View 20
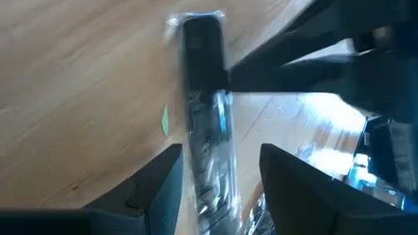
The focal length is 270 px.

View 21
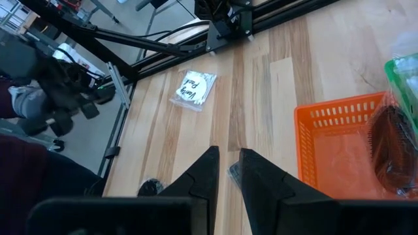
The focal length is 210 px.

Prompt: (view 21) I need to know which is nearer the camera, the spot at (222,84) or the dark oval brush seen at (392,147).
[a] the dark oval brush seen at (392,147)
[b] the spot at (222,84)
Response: [a]

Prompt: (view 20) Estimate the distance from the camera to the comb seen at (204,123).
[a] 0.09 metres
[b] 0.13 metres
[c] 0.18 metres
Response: [b]

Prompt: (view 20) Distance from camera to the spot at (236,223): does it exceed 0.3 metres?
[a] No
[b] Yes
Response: [a]

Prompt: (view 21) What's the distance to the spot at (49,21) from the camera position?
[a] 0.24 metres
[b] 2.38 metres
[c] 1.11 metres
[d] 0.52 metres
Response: [d]

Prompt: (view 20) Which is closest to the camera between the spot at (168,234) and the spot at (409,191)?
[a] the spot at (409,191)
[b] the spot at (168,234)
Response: [b]

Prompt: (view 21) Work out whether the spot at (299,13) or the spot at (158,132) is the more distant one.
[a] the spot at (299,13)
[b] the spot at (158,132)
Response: [b]

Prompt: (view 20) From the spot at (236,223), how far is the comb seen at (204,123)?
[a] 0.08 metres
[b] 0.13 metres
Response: [a]

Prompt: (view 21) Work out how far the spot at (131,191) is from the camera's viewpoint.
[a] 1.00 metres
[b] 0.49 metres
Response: [b]

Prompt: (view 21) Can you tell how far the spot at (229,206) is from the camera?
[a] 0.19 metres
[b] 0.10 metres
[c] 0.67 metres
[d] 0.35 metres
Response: [d]

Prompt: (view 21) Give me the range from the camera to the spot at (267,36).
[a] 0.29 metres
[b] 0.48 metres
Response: [b]

